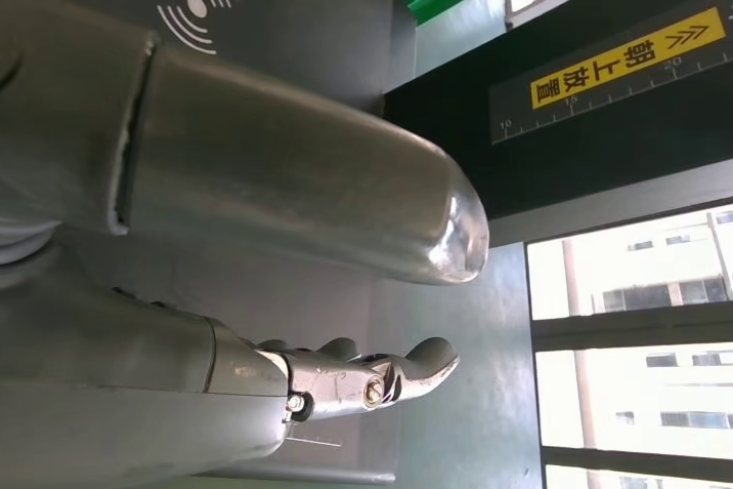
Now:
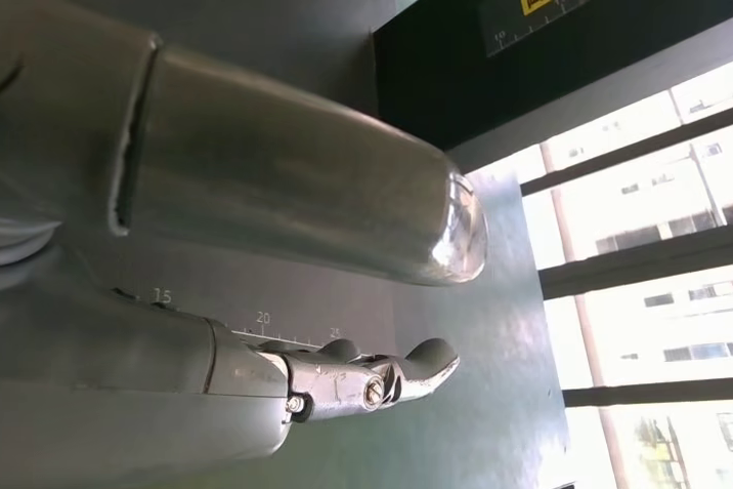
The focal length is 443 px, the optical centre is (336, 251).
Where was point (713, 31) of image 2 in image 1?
[720, 164]
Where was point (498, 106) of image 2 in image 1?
[495, 198]
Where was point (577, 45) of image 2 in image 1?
[582, 150]
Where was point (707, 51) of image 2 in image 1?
[714, 181]
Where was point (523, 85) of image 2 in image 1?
[523, 181]
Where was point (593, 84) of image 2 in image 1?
[593, 195]
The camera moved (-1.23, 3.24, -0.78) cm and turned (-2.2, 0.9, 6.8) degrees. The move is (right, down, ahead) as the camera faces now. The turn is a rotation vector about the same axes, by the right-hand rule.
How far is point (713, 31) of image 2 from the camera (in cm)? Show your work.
Match in image 1: (720, 164)
Lens distortion: small
With the camera's turn undone = (720, 164) rotated by (2.2, -0.9, -6.8) degrees = (698, 103)
Shift in y = 103 - 31 = 72 px
Pixels from centre = 103 - 251 = -148 px
Depth = (focal length * move down - pixels from centre * move ahead) / shift = (443 * 3.24 - (-148) * (-0.78)) / 72 = (1435.32 - 115.44) / 72 = 1319.88 / 72 = 18.3 cm
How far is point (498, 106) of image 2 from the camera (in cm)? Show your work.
Match in image 1: (495, 198)
Lens distortion: small
With the camera's turn undone = (495, 198) rotated by (2.2, -0.9, -6.8) degrees = (480, 163)
Shift in y = 163 - 106 = 57 px
Pixels from centre = 163 - 251 = -88 px
Depth = (focal length * move down - pixels from centre * move ahead) / shift = (443 * 3.24 - (-88) * (-0.78)) / 57 = (1435.32 - 68.64) / 57 = 1366.68 / 57 = 24.0 cm
